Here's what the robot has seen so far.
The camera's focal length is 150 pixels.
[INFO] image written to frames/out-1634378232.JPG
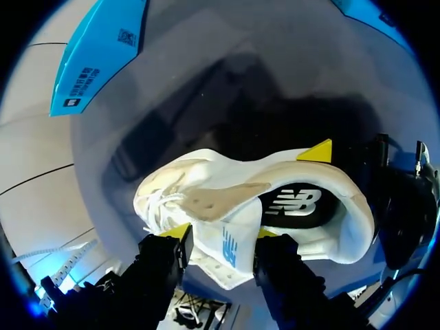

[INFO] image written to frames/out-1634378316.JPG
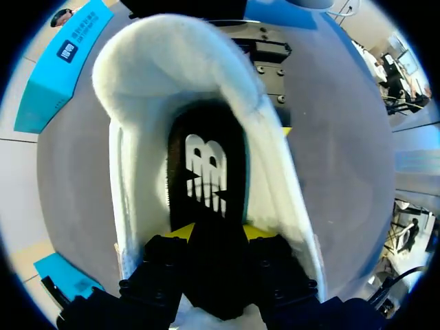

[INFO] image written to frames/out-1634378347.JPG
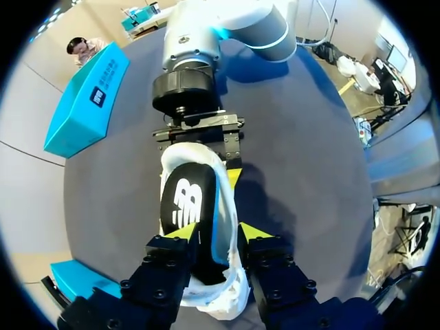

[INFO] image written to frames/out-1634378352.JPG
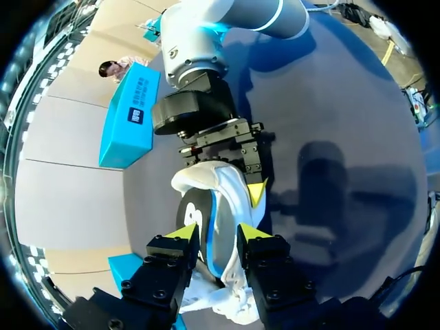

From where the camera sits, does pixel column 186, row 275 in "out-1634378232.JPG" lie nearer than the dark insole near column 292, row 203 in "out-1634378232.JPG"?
No

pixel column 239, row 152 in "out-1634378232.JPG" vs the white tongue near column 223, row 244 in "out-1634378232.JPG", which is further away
Pixel column 239, row 152 in "out-1634378232.JPG"

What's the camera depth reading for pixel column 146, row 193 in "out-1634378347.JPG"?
25.8 centimetres

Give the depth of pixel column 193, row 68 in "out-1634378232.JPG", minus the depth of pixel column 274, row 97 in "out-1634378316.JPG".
9.0 centimetres

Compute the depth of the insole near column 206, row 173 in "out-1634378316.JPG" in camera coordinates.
9.9 centimetres

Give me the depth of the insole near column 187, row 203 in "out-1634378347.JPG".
12.6 centimetres

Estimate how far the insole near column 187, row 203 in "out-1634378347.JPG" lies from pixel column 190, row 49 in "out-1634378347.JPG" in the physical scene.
19.6 centimetres

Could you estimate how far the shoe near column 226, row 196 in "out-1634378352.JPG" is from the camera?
14.2 centimetres

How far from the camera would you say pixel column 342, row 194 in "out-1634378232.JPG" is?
7.2 centimetres

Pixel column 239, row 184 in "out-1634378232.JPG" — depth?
9.6 centimetres

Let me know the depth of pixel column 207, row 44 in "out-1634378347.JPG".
15.4 centimetres

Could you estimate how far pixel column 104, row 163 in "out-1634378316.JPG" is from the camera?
14.7 centimetres

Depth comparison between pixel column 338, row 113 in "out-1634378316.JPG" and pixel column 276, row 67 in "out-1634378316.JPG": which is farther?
Pixel column 338, row 113 in "out-1634378316.JPG"

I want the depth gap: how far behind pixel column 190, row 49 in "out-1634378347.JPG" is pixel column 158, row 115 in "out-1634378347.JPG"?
14.6 centimetres

